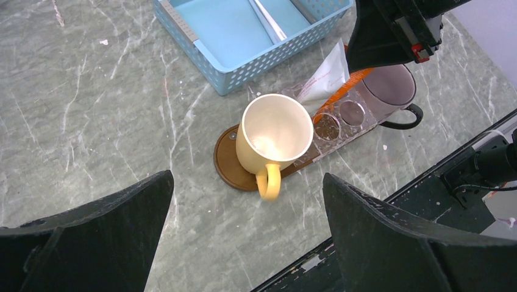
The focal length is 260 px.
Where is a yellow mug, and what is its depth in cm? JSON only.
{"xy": [275, 132], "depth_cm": 35.8}
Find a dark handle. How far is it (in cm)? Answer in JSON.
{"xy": [413, 107], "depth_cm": 37.2}
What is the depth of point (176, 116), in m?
0.400
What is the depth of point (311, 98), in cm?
30.8
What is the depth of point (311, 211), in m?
0.397
